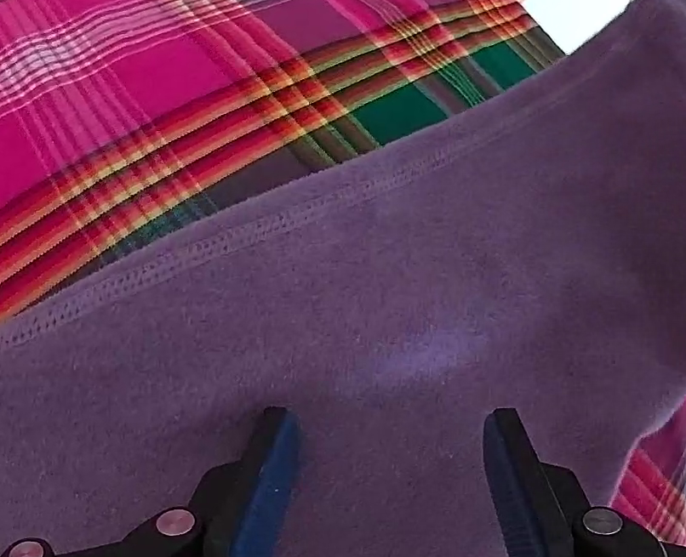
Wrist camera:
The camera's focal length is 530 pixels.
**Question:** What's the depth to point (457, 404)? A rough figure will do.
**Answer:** about 14 cm

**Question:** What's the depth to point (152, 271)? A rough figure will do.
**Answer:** about 12 cm

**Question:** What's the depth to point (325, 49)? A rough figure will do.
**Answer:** about 19 cm

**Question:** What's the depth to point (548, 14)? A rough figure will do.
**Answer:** about 114 cm

